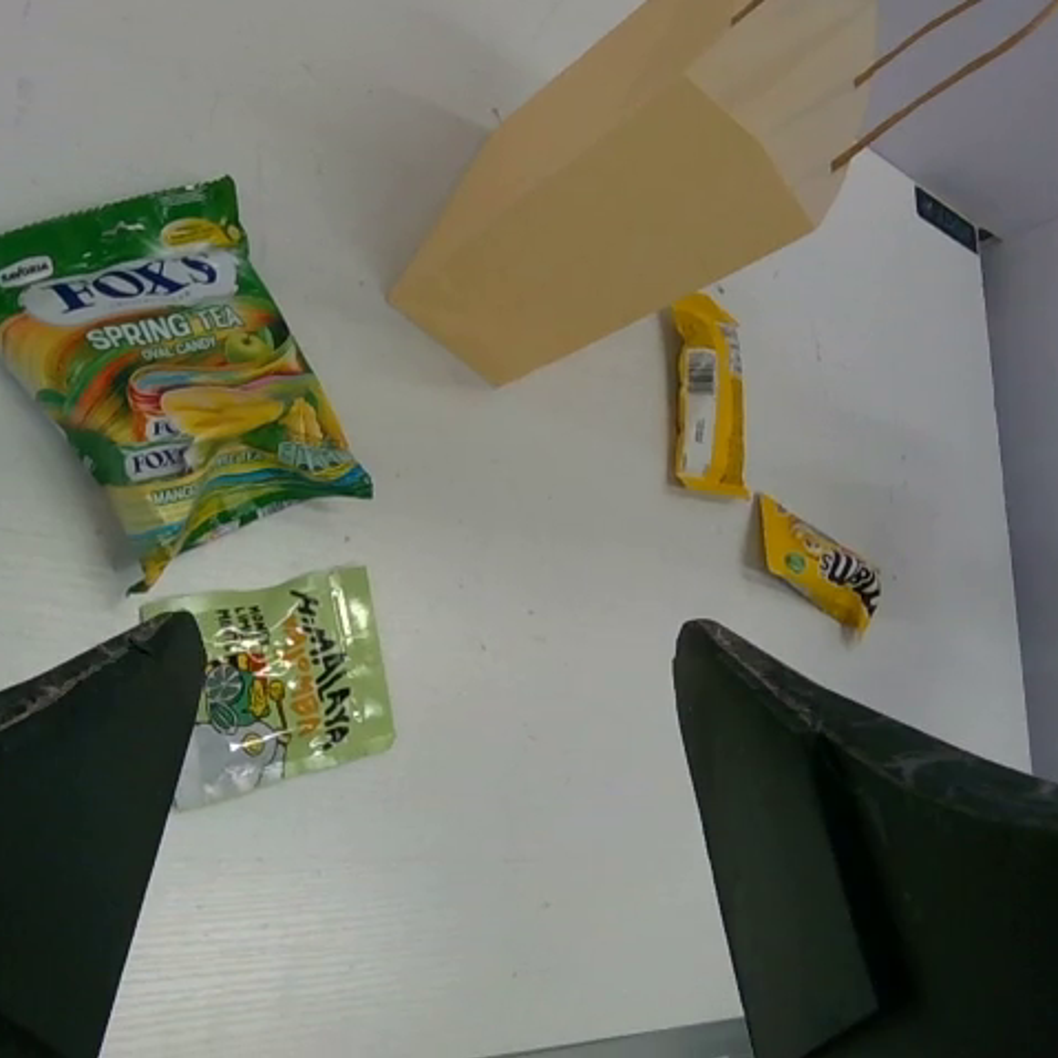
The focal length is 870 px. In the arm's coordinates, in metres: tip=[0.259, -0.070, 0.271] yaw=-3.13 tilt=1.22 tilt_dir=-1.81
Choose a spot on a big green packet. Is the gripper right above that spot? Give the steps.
Big green packet: at (162, 374)
Going straight down, the gripper lands at: (101, 710)
Offset right in the picture ≈ 0.001 m
Offset up in the picture ≈ 0.134 m
Picture right, in the arm's axes = (cos(yaw), sin(yaw)) = (cos(-3.13), sin(-3.13)) = (-1.000, -0.012)
Picture up, in the arm's axes = (-sin(yaw), cos(yaw)) = (0.012, -1.000)
Move = offset right × picture right + offset up × picture up = 0.001 × (-1.000, -0.012) + 0.134 × (0.012, -1.000) = (0.001, -0.134) m
Goal = tip + move = (0.259, -0.070) + (0.001, -0.134) = (0.260, -0.204) m
Length of the move = √(0.001² + (-0.134)²) = 0.134 m
Lined up (within 0.02 m)? 0.134 ≥ 0.02, so no
